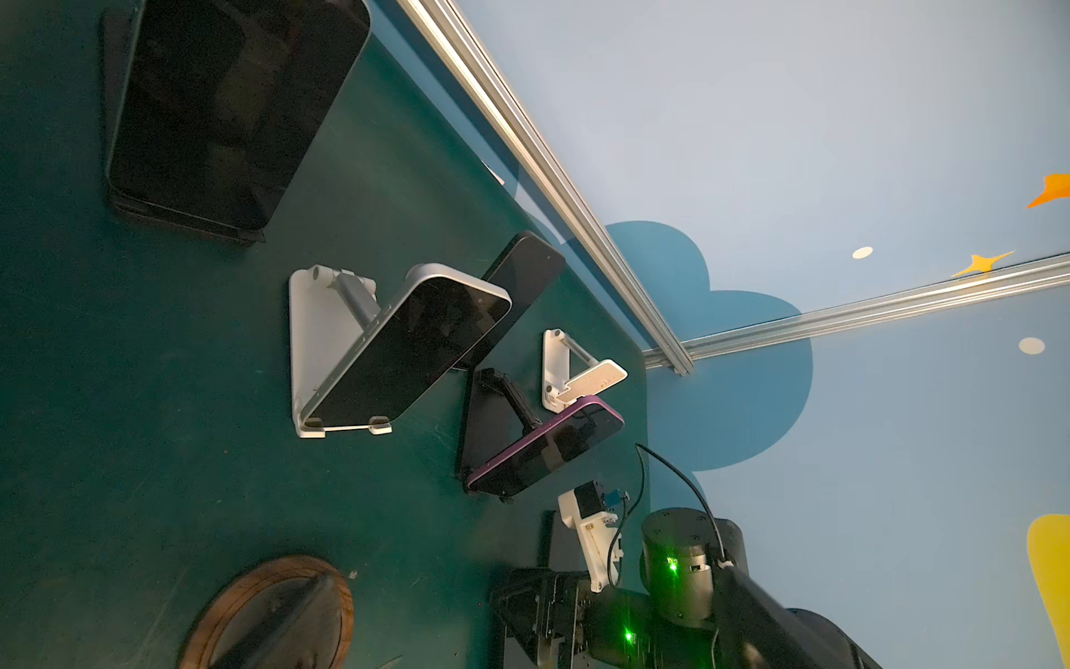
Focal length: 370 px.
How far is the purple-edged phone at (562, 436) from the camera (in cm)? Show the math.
Actual size ≈ 14.7 cm
Edges: (476, 491), (610, 407)
Apparent size = √((610 − 476)² + (491 − 407)²) = 158 px
Distance from the camera = focal length × actual size ÷ apparent size = 370 × 14.7 ÷ 158 = 34.4 cm
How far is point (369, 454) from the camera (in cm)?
29.2
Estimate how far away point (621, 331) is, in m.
0.76
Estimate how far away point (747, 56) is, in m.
0.37
